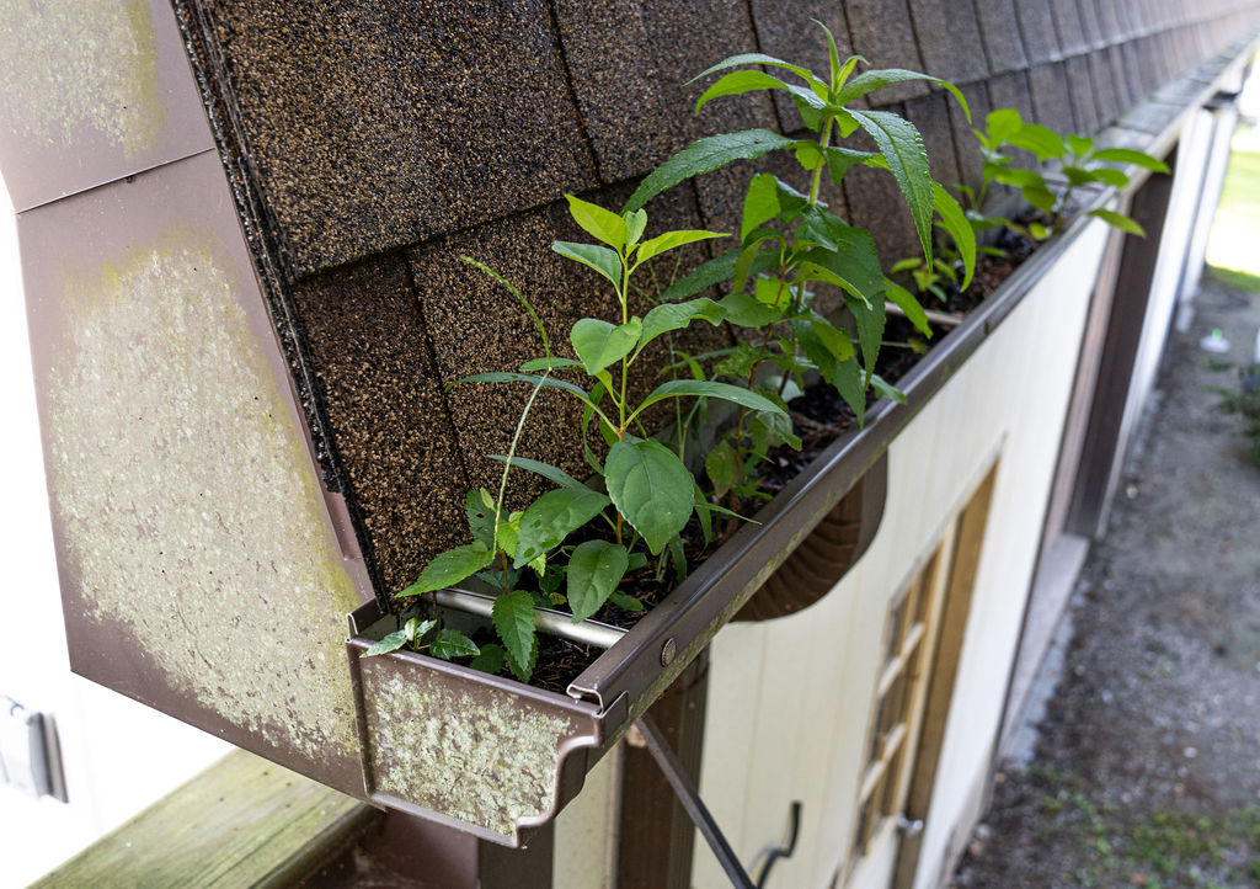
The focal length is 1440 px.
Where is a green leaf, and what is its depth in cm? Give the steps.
Position in the image: (705, 160)
Opposite edges: (626, 202), (793, 139)
Apparent size = sqrt((793 - 626)^2 + (202 - 139)^2) = 178 px
True size ≈ 12.0 cm
Distance from the camera = focal length * true size / apparent size = 1440 * 12.0 / 178 = 97.1 cm
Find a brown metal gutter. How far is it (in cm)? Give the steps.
Position in the image: (624, 680)
Opposite edges: (390, 805), (1103, 201)
Apparent size = sqrt((1103 - 390)^2 + (805 - 201)^2) = 934 px
True size ≈ 55.9 cm
Distance from the camera = focal length * true size / apparent size = 1440 * 55.9 / 934 = 86.2 cm
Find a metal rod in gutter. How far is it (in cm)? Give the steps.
Position in the image: (542, 618)
Opposite edges: (433, 595), (618, 638)
Apparent size = sqrt((618 - 433)^2 + (638 - 595)^2) = 190 px
True size ≈ 11.7 cm
Distance from the camera = focal length * true size / apparent size = 1440 * 11.7 / 190 = 88.7 cm
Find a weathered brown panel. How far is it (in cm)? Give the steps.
Position in the image: (186, 470)
Opposite edges: (105, 189), (271, 759)
Apparent size = sqrt((271 - 105)^2 + (759 - 189)^2) = 594 px
True size ≈ 37.8 cm
Distance from the camera = focal length * true size / apparent size = 1440 * 37.8 / 594 = 91.6 cm
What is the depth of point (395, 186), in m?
0.88
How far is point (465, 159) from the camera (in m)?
0.94
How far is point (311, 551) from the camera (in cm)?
87.7
